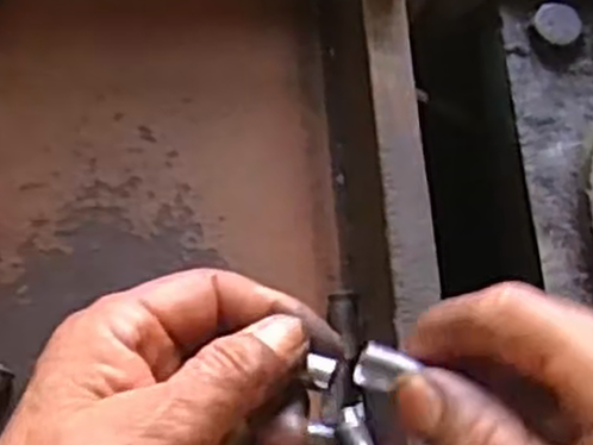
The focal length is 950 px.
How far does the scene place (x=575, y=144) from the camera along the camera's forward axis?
0.37 m

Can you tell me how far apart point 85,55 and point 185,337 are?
0.523ft

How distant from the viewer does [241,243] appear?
0.38 m

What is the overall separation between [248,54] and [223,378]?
18.7cm

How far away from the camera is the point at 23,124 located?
1.230 feet

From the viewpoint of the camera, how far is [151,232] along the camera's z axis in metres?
0.37

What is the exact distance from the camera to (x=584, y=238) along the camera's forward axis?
13.98 inches

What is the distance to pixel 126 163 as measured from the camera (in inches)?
14.98

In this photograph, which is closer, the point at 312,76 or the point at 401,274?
the point at 401,274

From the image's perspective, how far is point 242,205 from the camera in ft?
1.26

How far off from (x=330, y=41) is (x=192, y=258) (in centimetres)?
11.2

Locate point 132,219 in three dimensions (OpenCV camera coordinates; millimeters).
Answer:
(-64, -1, 374)

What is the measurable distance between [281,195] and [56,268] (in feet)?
0.30

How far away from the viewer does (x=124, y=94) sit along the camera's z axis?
38.7cm

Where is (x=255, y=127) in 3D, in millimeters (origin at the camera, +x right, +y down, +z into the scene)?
(-17, -40, 394)

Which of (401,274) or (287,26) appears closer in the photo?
(401,274)

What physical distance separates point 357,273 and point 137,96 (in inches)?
4.52

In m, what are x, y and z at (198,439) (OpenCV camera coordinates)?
(-0.025, 0.054, 0.243)

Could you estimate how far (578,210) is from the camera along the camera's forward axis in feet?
1.18

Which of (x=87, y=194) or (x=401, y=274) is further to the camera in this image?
(x=87, y=194)

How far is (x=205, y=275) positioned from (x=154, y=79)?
13.4 centimetres
